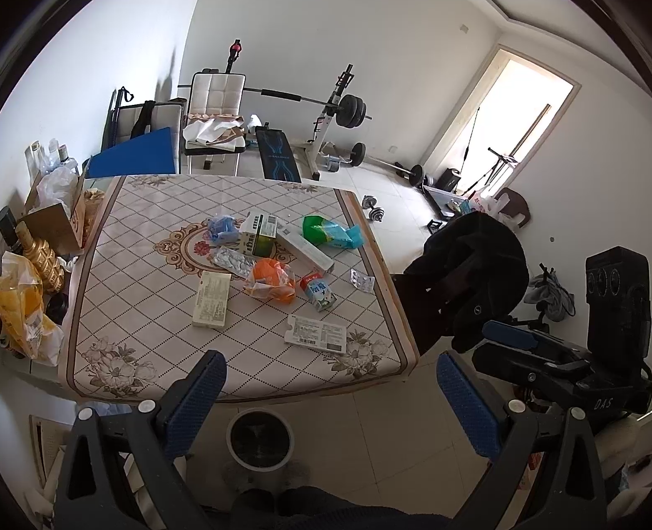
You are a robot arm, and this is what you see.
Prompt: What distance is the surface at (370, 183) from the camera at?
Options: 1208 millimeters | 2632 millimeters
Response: 2632 millimeters

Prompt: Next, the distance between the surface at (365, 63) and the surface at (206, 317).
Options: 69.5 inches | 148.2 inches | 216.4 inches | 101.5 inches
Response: 101.5 inches

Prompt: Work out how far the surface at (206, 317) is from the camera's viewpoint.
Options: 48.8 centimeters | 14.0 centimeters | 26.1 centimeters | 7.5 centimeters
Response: 48.8 centimeters

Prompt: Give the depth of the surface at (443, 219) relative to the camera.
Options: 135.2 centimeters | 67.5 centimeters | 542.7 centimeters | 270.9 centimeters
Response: 270.9 centimeters

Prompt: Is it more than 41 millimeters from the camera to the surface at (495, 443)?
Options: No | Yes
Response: Yes

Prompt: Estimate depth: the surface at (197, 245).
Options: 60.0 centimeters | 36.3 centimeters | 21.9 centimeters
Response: 60.0 centimeters

